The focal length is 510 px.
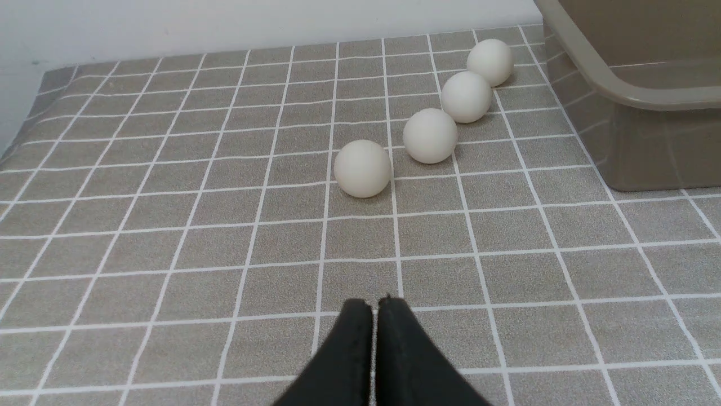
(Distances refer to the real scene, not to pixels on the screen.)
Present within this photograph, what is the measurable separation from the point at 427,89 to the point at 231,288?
26.4cm

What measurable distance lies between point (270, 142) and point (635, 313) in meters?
0.287

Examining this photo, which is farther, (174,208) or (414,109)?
(414,109)

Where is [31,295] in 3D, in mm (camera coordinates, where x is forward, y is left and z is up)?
(312, 202, -52)

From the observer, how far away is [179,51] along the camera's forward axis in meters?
0.566

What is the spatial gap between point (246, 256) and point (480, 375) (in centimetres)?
16.0

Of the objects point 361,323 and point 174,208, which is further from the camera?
point 174,208

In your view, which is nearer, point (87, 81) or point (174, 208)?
point (174, 208)

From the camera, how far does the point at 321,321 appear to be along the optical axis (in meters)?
0.284

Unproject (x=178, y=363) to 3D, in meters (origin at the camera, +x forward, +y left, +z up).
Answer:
(0.270, 0.098, -0.082)

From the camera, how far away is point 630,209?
33.4 centimetres

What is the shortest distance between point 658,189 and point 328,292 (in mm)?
230

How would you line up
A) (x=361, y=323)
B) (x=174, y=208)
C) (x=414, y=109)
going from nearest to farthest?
(x=361, y=323)
(x=174, y=208)
(x=414, y=109)

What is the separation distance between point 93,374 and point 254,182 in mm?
167

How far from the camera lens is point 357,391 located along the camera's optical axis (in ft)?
0.255

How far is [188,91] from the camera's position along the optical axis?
0.491 m

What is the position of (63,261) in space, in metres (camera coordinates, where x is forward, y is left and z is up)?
(0.331, 0.194, -0.034)

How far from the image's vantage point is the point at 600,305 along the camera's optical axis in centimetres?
28.0

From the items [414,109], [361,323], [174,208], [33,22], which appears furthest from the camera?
[33,22]

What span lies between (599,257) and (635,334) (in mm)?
54

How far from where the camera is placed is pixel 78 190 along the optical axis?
15.22 inches

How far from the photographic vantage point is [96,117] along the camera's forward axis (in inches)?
18.30

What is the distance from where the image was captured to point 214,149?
417mm
